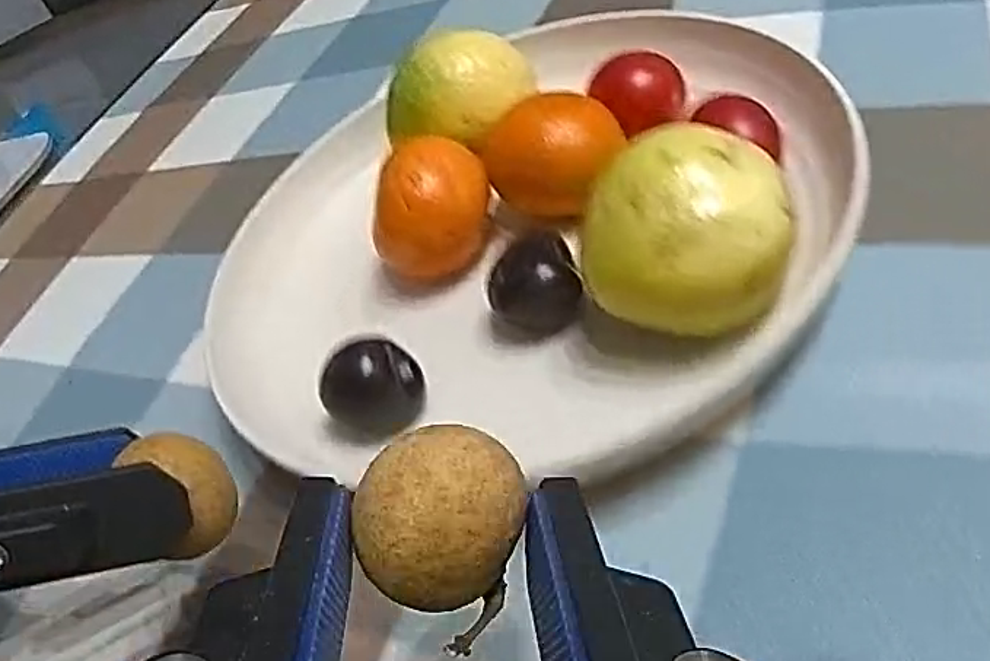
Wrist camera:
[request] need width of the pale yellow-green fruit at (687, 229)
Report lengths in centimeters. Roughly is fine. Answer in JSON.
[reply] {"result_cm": 5}
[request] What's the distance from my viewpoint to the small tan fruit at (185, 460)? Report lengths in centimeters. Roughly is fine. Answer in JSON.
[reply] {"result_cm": 18}
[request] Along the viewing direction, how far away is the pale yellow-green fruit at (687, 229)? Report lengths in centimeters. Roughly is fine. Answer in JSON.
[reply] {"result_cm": 19}
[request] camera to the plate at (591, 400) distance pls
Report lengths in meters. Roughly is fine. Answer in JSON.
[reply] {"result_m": 0.22}
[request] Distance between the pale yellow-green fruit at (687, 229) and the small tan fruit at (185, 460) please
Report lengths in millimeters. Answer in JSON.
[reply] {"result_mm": 116}
